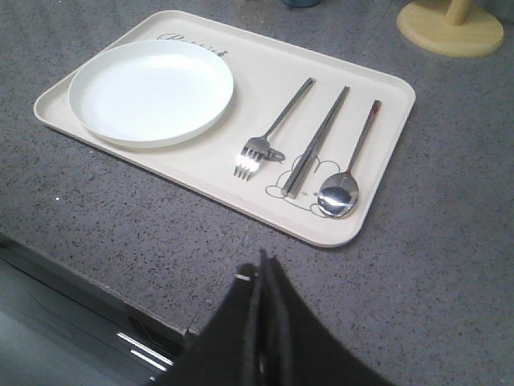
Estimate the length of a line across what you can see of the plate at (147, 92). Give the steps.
Actual size: about 18.2 cm
Edges: (68, 94), (231, 94)
Apparent size = 231 - 68 = 163 px
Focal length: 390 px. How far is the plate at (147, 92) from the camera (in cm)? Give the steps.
Distance from the camera = focal length * actual size / apparent size = 390 * 18.2 / 163 = 43.5 cm
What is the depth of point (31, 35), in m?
0.555
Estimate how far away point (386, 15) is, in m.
0.611
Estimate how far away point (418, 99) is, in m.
0.484
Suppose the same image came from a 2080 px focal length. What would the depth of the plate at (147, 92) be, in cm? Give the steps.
Distance from the camera = focal length * actual size / apparent size = 2080 * 18.2 / 163 = 232.2 cm
